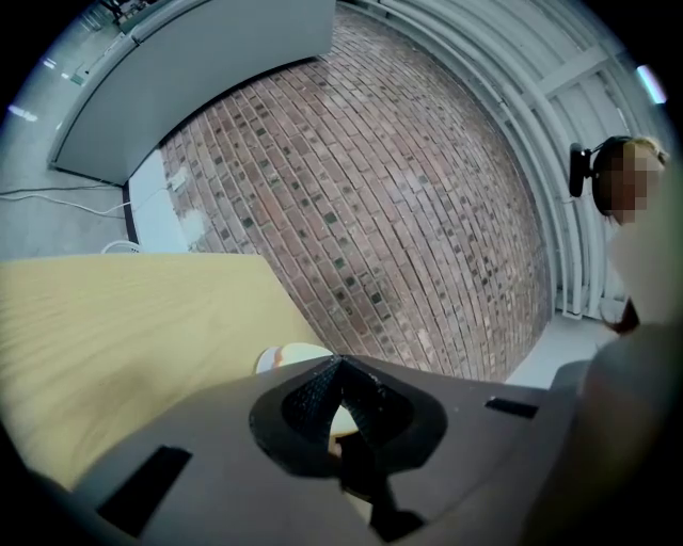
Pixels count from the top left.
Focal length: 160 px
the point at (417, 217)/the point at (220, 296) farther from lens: the point at (417, 217)
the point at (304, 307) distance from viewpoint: 67.4 centimetres
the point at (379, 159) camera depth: 64.5 centimetres
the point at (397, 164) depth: 65.4 centimetres
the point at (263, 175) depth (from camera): 60.9 centimetres
